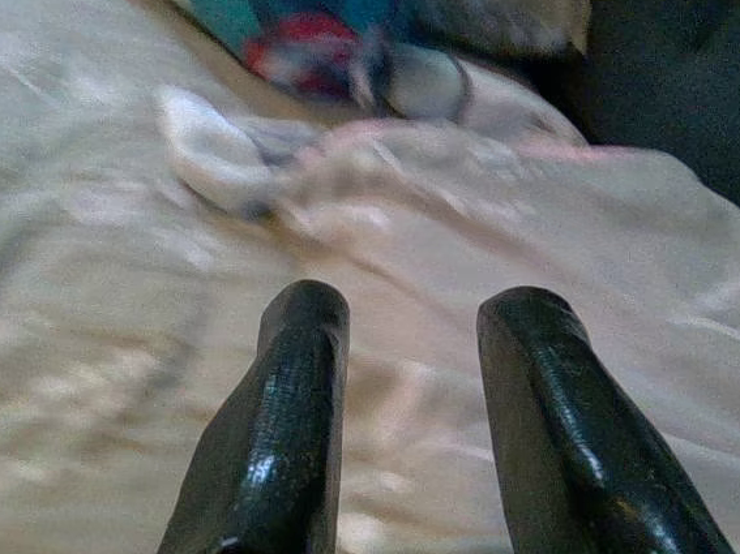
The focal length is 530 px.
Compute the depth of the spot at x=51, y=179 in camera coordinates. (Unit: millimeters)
404mm.

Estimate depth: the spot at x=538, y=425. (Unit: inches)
3in.

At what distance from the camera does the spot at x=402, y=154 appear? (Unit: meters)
0.36m.

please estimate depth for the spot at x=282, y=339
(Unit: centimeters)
7cm.

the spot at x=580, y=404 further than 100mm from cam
No.

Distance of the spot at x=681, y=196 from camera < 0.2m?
No.

